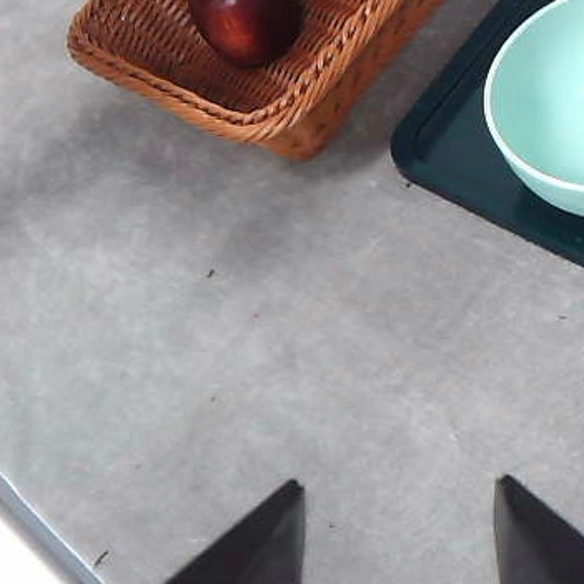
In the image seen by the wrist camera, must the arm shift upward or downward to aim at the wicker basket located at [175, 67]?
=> Move up in the image.
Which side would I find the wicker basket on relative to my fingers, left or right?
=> I'm going with left.
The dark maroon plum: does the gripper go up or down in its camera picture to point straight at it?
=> Up from the camera's view.
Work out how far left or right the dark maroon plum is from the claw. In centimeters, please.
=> Roughly 8.6 cm left.
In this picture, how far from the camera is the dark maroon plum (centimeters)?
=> Depth: 43.0 cm.
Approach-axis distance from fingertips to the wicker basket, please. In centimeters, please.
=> Roughly 42.0 cm.
